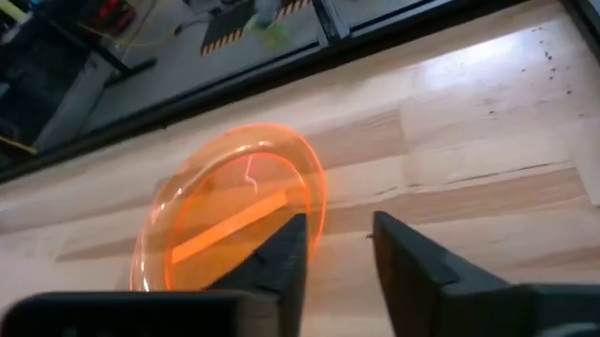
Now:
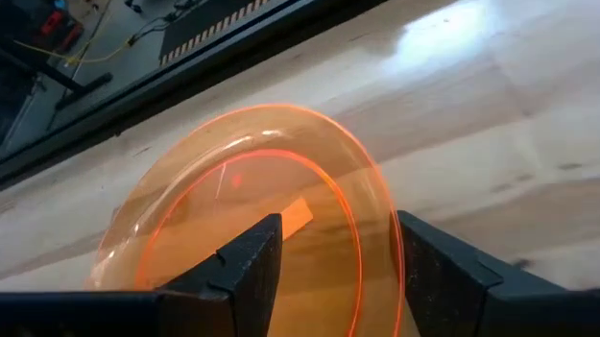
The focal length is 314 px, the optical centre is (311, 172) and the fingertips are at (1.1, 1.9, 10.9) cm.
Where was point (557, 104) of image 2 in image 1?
[421, 148]
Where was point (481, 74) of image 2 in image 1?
[390, 123]
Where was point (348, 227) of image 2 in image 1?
[305, 206]
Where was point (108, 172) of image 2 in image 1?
[155, 155]
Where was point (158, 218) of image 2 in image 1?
[194, 188]
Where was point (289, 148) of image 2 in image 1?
[278, 153]
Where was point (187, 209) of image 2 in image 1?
[213, 185]
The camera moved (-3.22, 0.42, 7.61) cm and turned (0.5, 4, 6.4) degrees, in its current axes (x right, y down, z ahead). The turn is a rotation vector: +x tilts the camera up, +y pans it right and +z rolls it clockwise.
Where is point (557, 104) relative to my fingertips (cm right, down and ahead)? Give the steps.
Same point in image 1: (421, 148)
Lens distortion: small
Without the rotation = (421, 148) rotated by (-0.5, -4, -6.4) degrees = (394, 141)
Disparity in x = 394 - 557 = -163 px
Pixels from centre = 394 - 311 = 83 px
Depth = (focal length × move right - pixels from centre × move ahead) / disparity = (314 × (-3.22) - 83 × 7.61) / (-163) = (-1011.08 - 631.63) / (-163) = -1642.71 / (-163) = 10.1 cm
Right of the camera = (x - centre x) × depth / focal length = (557 - 311) × 10.1 / 314 = 7.9 cm
Down from the camera = (y - centre y) × depth / focal length = (104 - 172) × 10.1 / 314 = -2.2 cm
From the fingertips = (right, down, depth) - fingertips = (7.9, -2.2, 10.1) - (1.1, 1.9, 10.9) = (6.8, -4.1, -0.8) cm
Between the fingers? no
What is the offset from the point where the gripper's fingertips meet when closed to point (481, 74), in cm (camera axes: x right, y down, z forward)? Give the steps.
Same point in image 1: (390, 123)
Lens distortion: small
Without the rotation = (390, 123) rotated by (-0.5, -4, -6.4) degrees = (361, 119)
Disparity in x = 361 - 481 = -120 px
Pixels from centre = 361 - 311 = 50 px
Depth = (focal length × move right - pixels from centre × move ahead) / disparity = (314 × (-3.22) - 50 × 7.61) / (-120) = (-1011.08 - 380.5) / (-120) = -1391.58 / (-120) = 11.6 cm
Right of the camera = (x - centre x) × depth / focal length = (481 - 311) × 11.6 / 314 = 6.3 cm
Down from the camera = (y - centre y) × depth / focal length = (74 - 172) × 11.6 / 314 = -3.6 cm
From the fingertips = (right, down, depth) - fingertips = (6.3, -3.6, 11.6) - (1.1, 1.9, 10.9) = (5.2, -5.5, 0.7) cm
Between the fingers? no
